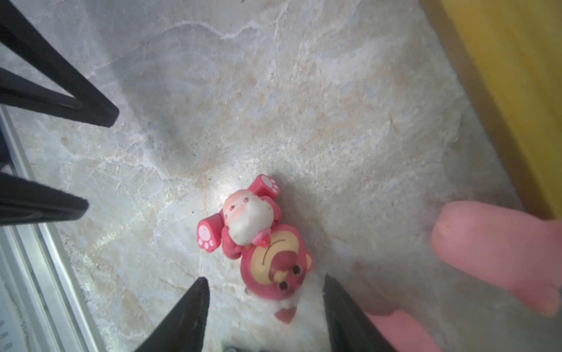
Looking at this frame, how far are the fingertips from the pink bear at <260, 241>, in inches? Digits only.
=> 1.0
